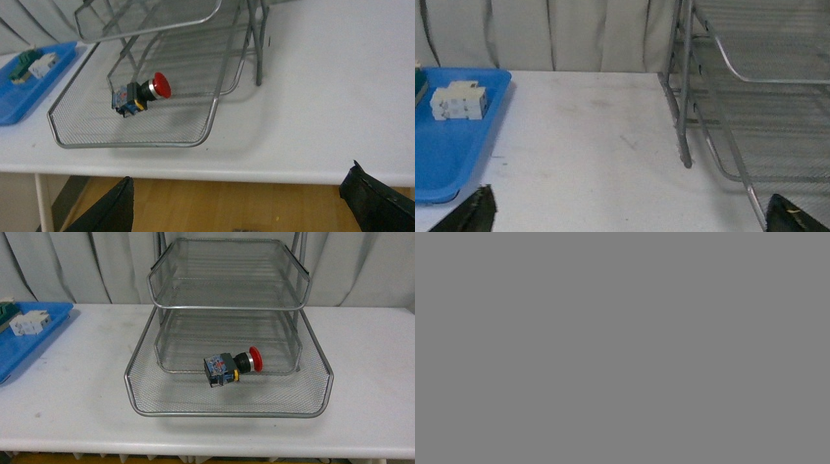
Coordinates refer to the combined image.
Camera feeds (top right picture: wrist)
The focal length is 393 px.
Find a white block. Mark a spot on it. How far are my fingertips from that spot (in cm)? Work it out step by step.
Where the fingertips would meet: pixel (622, 190), depth ≈ 10.2 cm
White block: pixel (459, 102), depth ≈ 57.8 cm
Forward = object depth - fingertip depth = 57.8 - 10.2 = 47.6 cm
Right of the fingertips ≈ -19.9 cm
Down from the fingertips ≈ -3.1 cm
Total distance = √(forward² + right² + down²) = √(47.6² + (-19.9)² + (-3.1)²) = 51.7 cm
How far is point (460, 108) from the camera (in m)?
0.58
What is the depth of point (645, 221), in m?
0.43
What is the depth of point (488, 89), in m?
0.66
